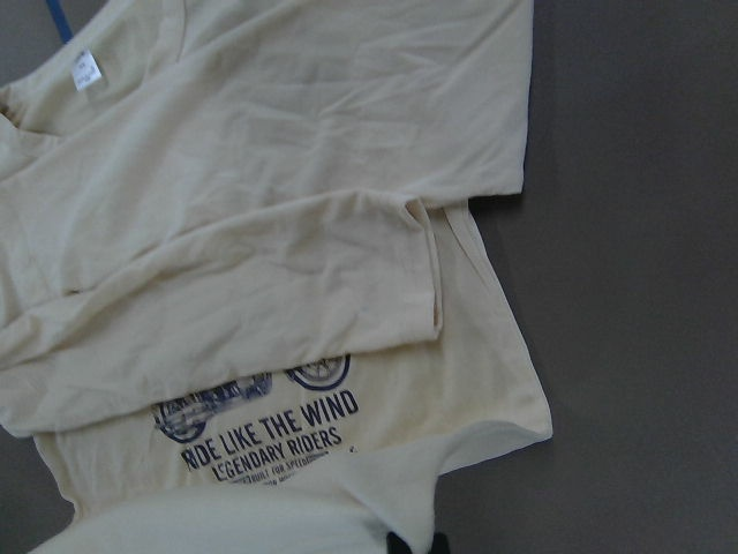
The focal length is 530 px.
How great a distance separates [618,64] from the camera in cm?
27.5

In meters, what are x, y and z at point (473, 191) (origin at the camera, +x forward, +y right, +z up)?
(0.306, 0.059, 0.048)

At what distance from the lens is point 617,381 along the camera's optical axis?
0.985 feet

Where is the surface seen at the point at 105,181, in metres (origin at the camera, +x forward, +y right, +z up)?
(0.381, -0.189, 0.067)

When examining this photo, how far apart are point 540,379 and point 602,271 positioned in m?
0.071

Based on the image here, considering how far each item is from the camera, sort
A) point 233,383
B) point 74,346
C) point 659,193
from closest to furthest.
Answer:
point 659,193 < point 233,383 < point 74,346

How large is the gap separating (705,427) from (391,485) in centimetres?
21.5

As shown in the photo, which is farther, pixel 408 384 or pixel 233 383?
pixel 233 383

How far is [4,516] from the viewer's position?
1.572 ft

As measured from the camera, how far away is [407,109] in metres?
0.310

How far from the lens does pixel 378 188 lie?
0.323 m

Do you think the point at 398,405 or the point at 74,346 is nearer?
the point at 398,405

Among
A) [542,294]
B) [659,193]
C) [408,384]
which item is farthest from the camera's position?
[408,384]

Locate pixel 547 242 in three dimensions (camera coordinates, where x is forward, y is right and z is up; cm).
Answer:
(30.0, 9.9, 1.8)

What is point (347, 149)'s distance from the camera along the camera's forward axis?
325mm

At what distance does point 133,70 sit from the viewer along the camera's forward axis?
0.359 metres

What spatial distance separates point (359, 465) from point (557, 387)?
175 millimetres

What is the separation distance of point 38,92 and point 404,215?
284mm

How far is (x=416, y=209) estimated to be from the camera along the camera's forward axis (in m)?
0.319

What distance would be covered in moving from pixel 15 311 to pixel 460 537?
38.4cm

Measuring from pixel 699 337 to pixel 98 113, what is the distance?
1.328 ft

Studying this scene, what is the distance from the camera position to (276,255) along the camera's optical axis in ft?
1.151

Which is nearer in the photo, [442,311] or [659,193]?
[659,193]
